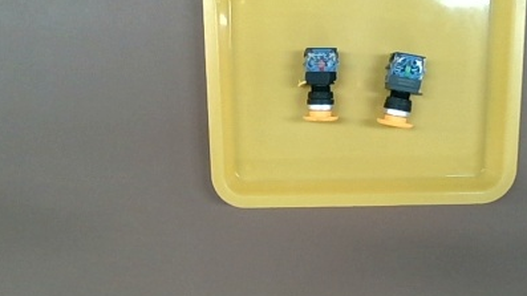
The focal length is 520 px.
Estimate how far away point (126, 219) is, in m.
0.603
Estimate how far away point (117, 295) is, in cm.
62.0
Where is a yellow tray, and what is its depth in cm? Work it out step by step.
Pixel: (444, 7)
Edge pixels: (207, 84), (521, 76)
Apparent size = √((521 - 207)² + (84 - 76)²) = 314 px
Actual size ≈ 33.1 cm
Depth = focal length · actual size / apparent size = 520 · 33.1 / 314 = 54.8 cm
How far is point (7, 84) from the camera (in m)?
0.581
